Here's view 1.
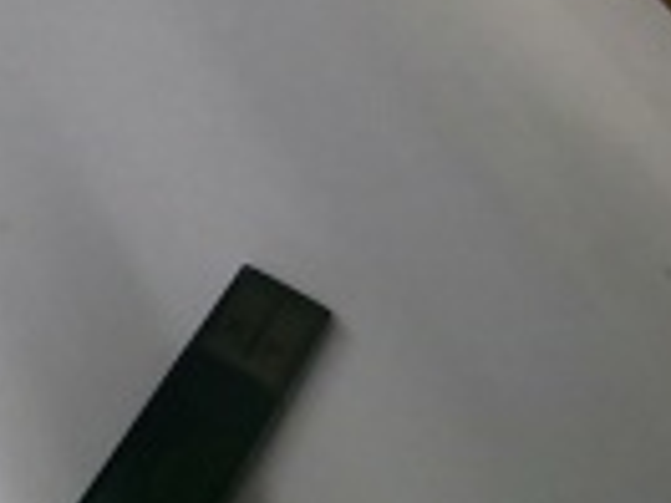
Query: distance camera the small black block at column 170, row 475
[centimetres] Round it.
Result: Roughly 15 centimeters.
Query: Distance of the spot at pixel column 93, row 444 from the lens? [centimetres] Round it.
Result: Roughly 16 centimeters.
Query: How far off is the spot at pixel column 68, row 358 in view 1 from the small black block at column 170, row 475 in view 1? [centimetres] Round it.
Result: Roughly 3 centimeters.
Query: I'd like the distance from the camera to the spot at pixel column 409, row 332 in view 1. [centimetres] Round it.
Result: Roughly 18 centimeters.
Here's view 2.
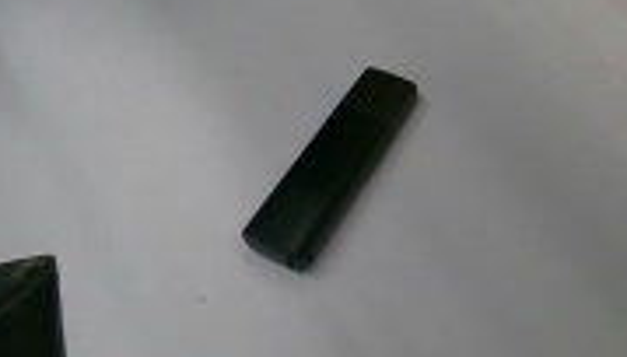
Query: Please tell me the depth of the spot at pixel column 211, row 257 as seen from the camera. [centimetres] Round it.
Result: Roughly 20 centimeters.
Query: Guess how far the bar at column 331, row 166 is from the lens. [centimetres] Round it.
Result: Roughly 20 centimeters.
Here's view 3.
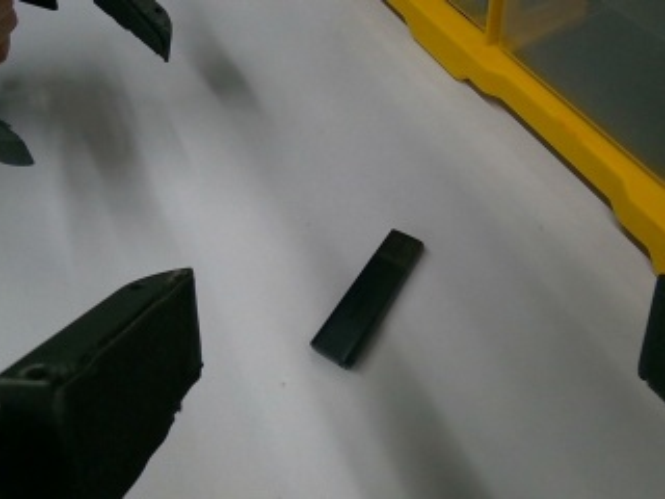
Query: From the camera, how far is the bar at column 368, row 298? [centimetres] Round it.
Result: Roughly 18 centimeters.
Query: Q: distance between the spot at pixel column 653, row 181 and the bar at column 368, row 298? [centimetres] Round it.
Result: Roughly 12 centimeters.
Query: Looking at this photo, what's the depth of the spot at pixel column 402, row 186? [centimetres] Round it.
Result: Roughly 22 centimeters.
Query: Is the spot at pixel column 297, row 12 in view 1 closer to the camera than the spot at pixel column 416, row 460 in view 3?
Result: No.
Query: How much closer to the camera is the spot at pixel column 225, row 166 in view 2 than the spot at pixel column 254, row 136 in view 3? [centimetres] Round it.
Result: 4 centimeters.
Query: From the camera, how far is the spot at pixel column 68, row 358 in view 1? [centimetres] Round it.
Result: Roughly 17 centimeters.
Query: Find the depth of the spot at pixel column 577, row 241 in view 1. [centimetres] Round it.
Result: Roughly 18 centimeters.
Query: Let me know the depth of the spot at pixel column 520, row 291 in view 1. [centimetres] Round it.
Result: Roughly 18 centimeters.
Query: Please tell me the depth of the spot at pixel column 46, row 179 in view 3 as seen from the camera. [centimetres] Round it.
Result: Roughly 26 centimeters.
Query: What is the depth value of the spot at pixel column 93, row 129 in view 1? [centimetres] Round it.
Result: Roughly 19 centimeters.
